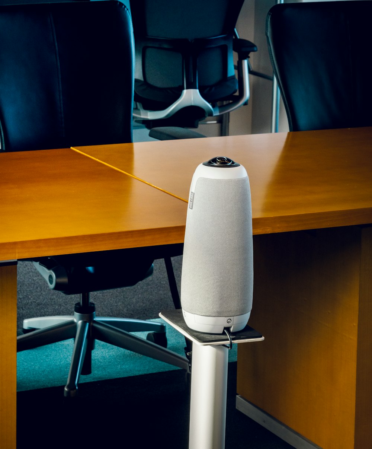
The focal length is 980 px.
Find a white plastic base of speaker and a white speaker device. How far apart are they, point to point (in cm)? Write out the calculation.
White plastic base of speaker: at (215, 322), depth ≈ 163.6 cm
White speaker device: at (218, 249), depth ≈ 161.8 cm
Difference across the image ≈ 12.2 cm
Depth difference = 163.6 − 161.8 = 1.8 cm
Straight-line distance = √(difference across the image² + depth difference²) = √(12.2² + 1.8²) = 12.3 cm
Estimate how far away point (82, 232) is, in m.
1.745
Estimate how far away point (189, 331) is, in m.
1.669
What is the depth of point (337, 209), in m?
1.879
